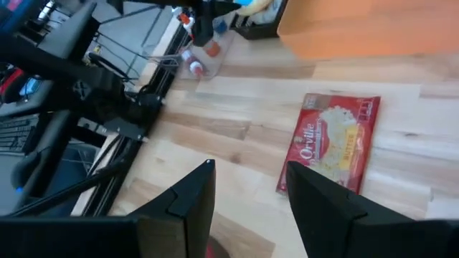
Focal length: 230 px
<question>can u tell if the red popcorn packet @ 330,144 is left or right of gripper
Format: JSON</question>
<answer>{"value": "right"}</answer>
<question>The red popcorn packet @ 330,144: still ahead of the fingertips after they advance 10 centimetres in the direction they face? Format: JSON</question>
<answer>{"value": true}</answer>
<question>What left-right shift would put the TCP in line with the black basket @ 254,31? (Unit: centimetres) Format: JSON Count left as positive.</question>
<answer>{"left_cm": -4}</answer>
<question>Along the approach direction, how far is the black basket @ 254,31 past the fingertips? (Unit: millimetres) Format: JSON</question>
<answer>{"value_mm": 424}</answer>
